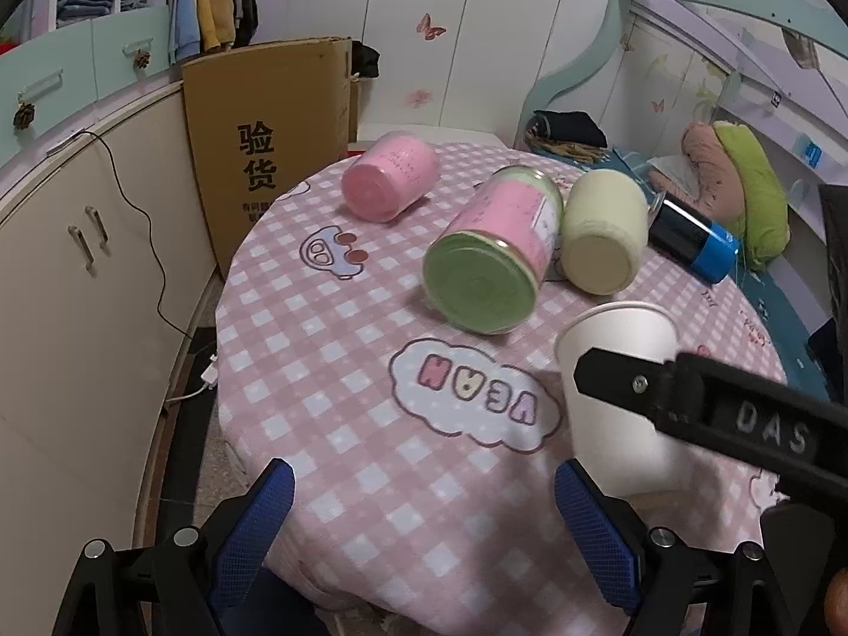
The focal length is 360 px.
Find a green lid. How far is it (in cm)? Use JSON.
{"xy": [495, 250], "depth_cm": 17.7}
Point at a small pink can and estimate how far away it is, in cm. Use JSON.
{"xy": [389, 174], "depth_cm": 24.7}
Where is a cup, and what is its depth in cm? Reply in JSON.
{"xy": [614, 443], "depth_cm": 13.5}
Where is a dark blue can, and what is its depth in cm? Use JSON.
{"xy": [694, 238], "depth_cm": 29.9}
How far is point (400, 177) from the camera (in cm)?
25.4
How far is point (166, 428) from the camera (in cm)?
82.1
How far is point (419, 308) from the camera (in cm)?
23.1
